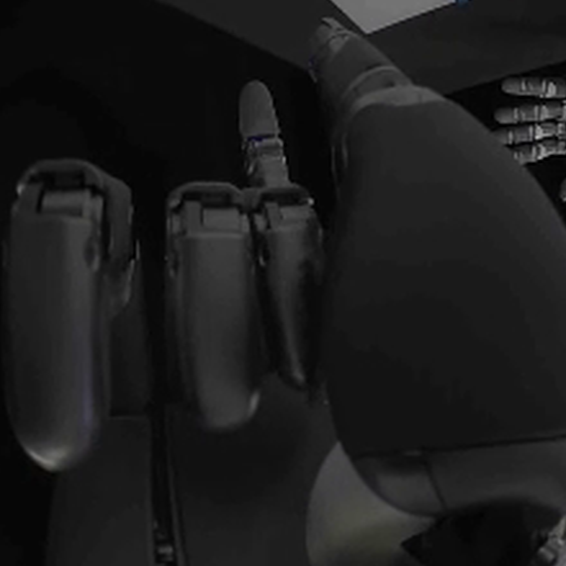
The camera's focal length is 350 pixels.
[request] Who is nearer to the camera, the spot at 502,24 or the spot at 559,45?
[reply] spot at 502,24
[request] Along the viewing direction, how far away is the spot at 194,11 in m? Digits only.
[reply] 0.252
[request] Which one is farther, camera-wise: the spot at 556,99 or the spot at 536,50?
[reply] spot at 536,50
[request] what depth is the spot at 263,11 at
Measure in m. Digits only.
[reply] 0.269
